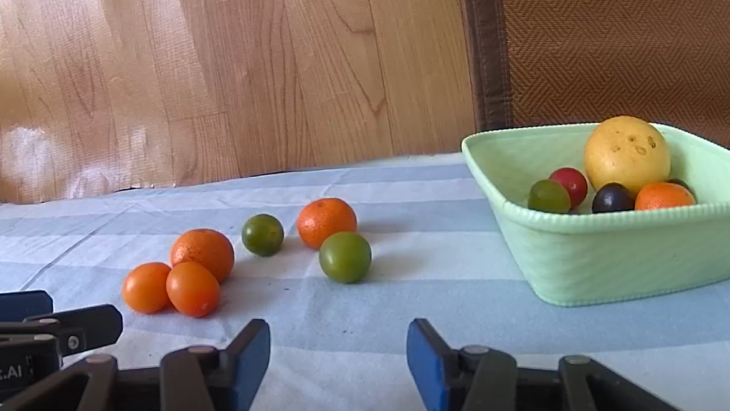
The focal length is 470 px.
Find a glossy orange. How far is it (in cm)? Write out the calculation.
Position in the image: (324, 217)
Endpoints: (299, 234), (351, 207)
Size in pixels = √((351 − 299)² + (234 − 207)²) = 59 px
Physical size ≈ 3.8 cm
Depth = focal length × physical size / size in pixels = 470 × 3.8 / 59 = 30.3 cm
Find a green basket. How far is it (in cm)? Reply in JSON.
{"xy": [632, 254], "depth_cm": 17.2}
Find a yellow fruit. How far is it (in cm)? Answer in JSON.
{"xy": [625, 149], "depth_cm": 25.3}
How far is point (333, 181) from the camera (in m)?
0.459
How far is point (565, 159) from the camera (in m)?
0.311
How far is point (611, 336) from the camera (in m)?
0.175
